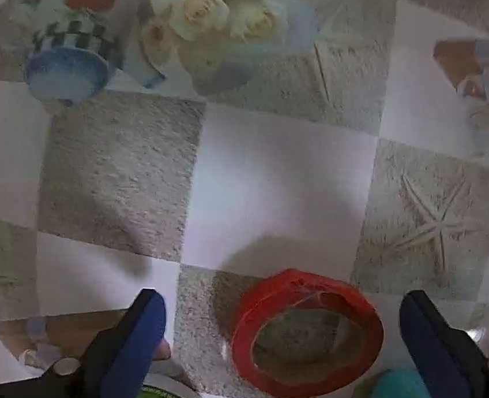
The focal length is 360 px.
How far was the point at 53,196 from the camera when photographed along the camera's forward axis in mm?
133

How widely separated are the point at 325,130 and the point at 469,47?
0.08 meters

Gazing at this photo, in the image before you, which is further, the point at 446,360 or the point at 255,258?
the point at 255,258

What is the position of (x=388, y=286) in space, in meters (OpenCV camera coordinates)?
(0.058, 0.036, 0.133)

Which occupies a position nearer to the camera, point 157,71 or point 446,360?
point 446,360

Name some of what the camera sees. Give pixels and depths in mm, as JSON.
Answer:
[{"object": "checked tablecloth", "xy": [258, 172], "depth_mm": 129}, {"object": "red tape roll", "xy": [307, 338], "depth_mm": 136}]

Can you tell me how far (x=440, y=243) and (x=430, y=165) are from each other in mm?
33

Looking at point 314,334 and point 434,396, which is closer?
point 434,396

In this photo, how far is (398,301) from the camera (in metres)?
0.13

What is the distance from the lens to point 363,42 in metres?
0.12

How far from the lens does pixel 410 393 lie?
0.376 ft

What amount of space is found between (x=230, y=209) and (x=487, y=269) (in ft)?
0.39

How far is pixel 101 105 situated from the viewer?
12.9cm

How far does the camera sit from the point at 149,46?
125mm

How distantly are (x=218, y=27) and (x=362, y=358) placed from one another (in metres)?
0.14

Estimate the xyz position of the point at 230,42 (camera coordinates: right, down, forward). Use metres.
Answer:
(-0.006, -0.059, 0.124)

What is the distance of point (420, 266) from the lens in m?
0.13

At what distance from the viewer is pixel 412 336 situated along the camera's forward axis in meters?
0.10
